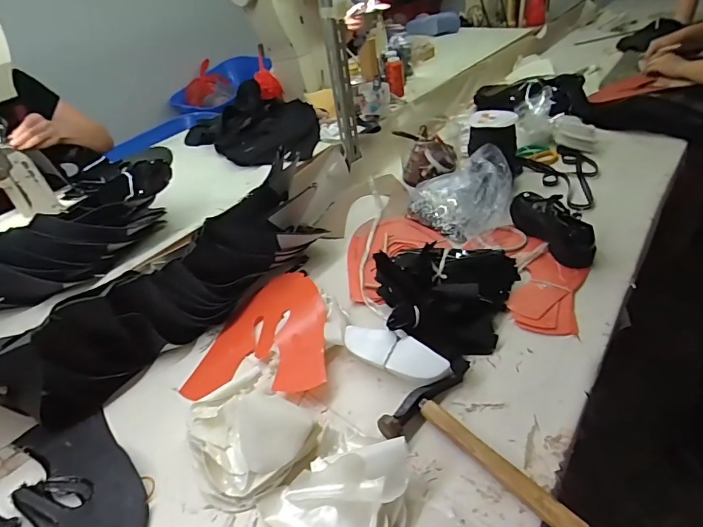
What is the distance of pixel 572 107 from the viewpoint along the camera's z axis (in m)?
1.184

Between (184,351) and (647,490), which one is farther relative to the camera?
(647,490)

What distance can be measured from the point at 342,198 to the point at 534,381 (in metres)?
0.654

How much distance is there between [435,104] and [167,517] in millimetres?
1236

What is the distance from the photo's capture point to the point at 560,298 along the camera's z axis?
0.708 m

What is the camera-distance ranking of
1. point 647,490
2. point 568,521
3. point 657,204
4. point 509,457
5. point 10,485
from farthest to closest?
point 647,490, point 657,204, point 10,485, point 509,457, point 568,521

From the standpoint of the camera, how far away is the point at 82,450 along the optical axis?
1.989 feet

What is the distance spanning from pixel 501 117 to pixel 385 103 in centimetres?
33.1

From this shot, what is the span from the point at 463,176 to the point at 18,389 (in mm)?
814

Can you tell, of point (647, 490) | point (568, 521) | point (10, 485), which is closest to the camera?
point (568, 521)

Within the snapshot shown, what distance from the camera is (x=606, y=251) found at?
77.1 centimetres

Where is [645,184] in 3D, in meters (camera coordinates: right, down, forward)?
(0.605, -0.164, 0.903)

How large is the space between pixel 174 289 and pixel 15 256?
0.255 metres

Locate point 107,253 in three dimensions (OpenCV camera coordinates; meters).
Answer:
(-0.437, -0.018, 0.784)

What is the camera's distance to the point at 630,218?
0.822m

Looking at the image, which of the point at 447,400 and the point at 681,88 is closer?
the point at 447,400

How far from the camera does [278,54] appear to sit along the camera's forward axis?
127.5cm

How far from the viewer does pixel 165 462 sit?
577mm

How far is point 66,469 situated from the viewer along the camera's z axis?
58.3 cm

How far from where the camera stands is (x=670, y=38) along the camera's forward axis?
4.198 feet

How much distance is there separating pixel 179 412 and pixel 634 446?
1.166m

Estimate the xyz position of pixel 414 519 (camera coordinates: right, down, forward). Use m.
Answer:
(0.070, 0.285, 0.487)

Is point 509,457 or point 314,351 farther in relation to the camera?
point 314,351
